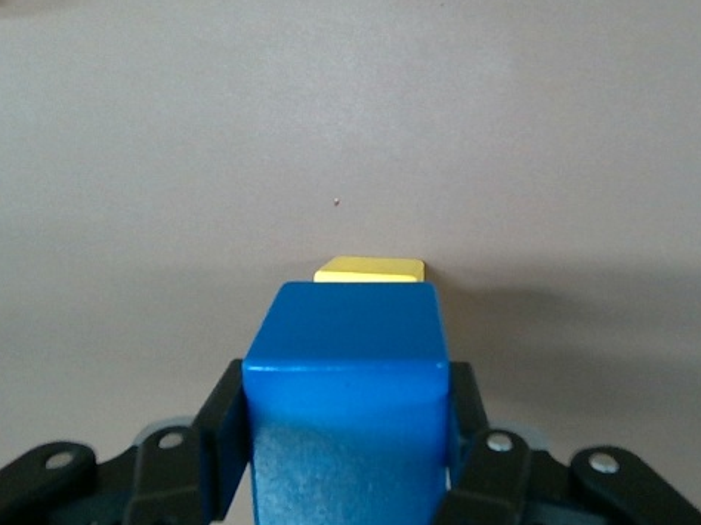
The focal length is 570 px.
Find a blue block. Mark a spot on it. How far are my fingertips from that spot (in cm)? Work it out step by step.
Where the fingertips would meet: pixel (355, 394), depth ≈ 16.4 cm
Blue block: pixel (345, 402), depth ≈ 13.2 cm
Forward = object depth - fingertip depth = 13.2 - 16.4 = -3.2 cm
Right of the fingertips ≈ 0.0 cm
Down from the fingertips ≈ -0.9 cm
Distance = sqrt(forward^2 + right^2 + down^2) = sqrt((-3.2)^2 + 0.0^2 + (-0.9)^2) = 3.3 cm
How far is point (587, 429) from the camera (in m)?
0.307
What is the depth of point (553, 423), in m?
0.309
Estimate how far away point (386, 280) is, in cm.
27.7
